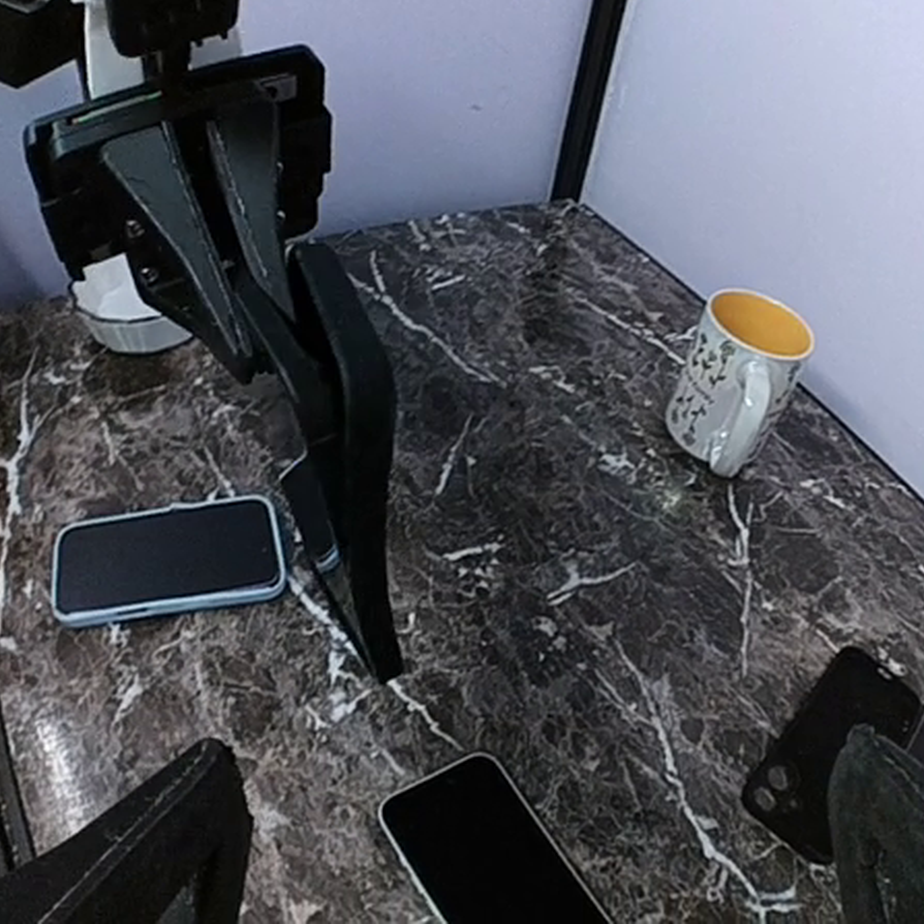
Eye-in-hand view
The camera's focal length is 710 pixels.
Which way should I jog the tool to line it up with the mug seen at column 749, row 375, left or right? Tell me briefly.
right
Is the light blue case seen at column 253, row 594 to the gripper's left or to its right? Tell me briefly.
My answer: left.
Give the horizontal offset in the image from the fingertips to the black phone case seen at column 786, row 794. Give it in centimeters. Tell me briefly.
Should be 14.5 cm right.
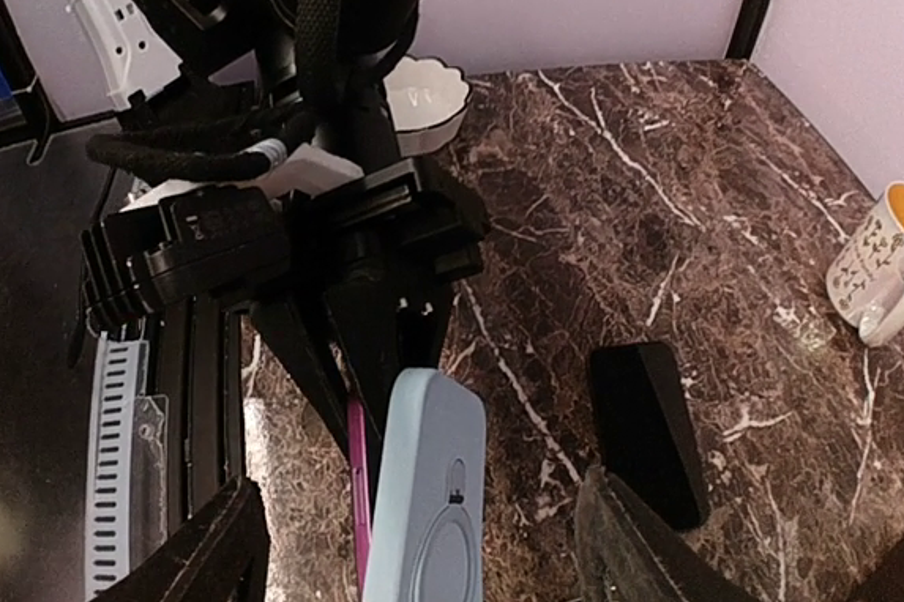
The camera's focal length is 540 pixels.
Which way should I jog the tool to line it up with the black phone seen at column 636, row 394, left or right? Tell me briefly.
right
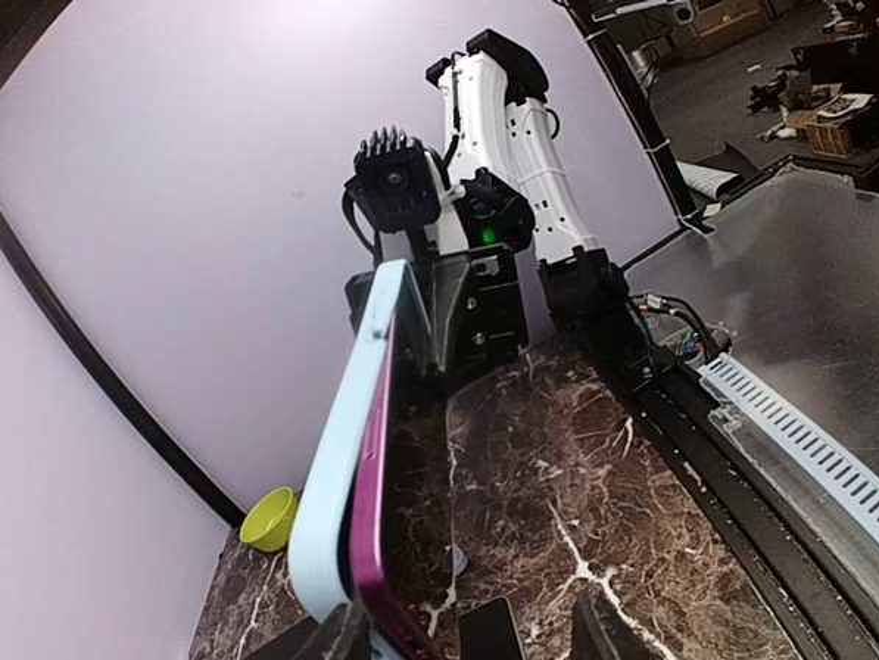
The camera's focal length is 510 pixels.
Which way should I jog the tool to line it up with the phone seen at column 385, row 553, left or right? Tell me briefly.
left
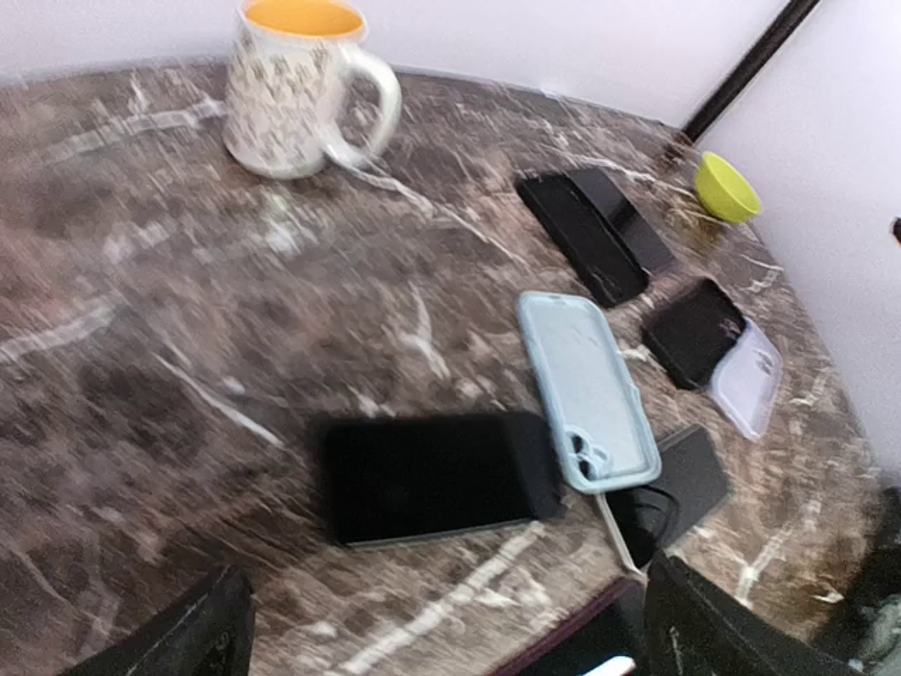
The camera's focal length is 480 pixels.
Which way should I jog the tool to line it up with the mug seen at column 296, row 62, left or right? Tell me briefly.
left
